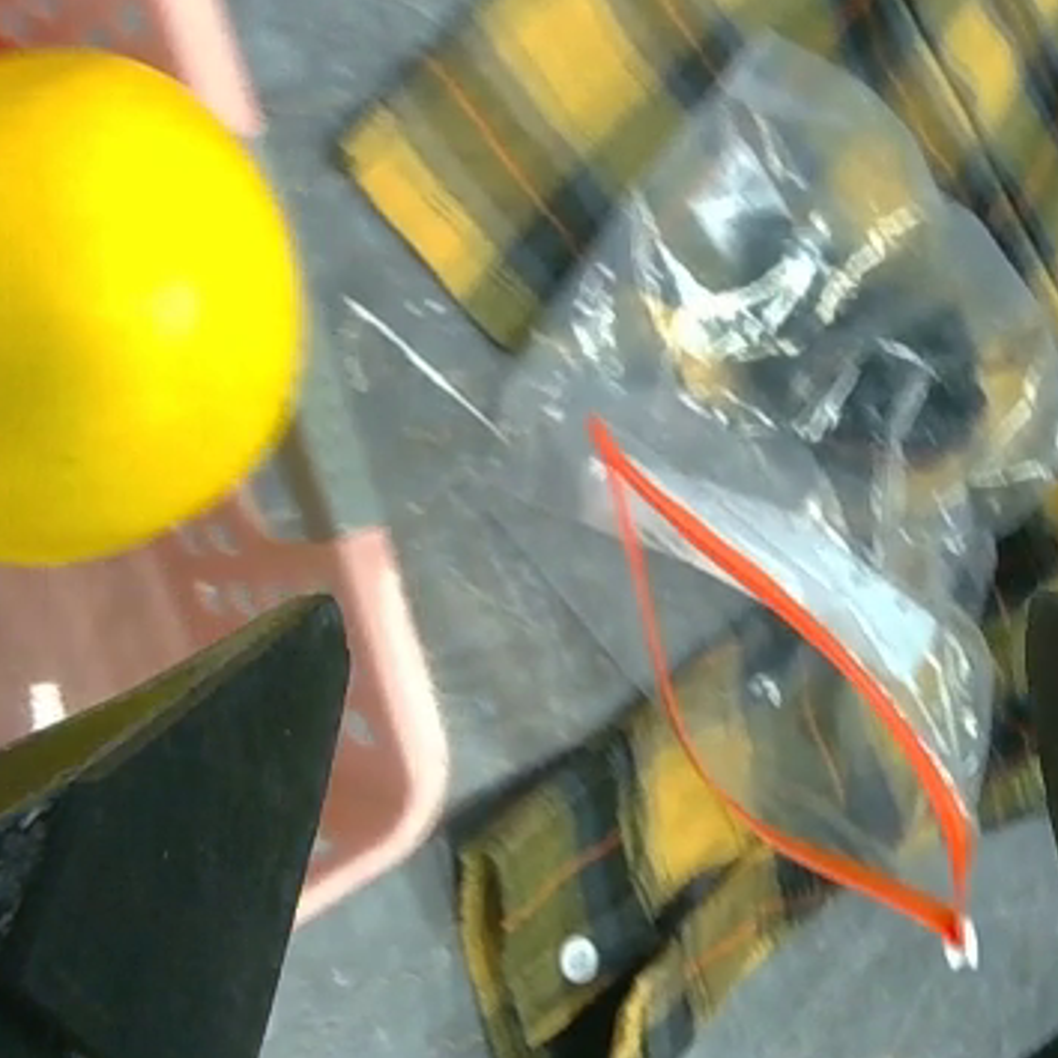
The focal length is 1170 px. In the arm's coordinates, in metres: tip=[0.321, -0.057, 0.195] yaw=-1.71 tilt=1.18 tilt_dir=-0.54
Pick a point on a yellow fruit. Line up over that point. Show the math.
Yellow fruit: at (7, 309)
Where the gripper would land: (172, 610)
Offset right in the image ≈ -0.065 m
Offset up in the image ≈ 0.038 m
Image right, in the arm's axes = (cos(yaw), sin(yaw)) = (cos(-1.71), sin(-1.71)) = (-0.139, -0.990)
Image up, in the arm's axes = (-sin(yaw), cos(yaw)) = (0.990, -0.139)
Move = offset right · image right + offset up · image up = -0.065 · (-0.139, -0.990) + 0.038 · (0.990, -0.139) = (0.047, 0.059) m
Target = tip + move = (0.321, -0.057) + (0.047, 0.059) = (0.368, 0.002) m
Length of the move = √(0.047² + 0.059²) = 0.075 m
Lined up already (within 0.02 m)? 0.075 ≥ 0.02, so no
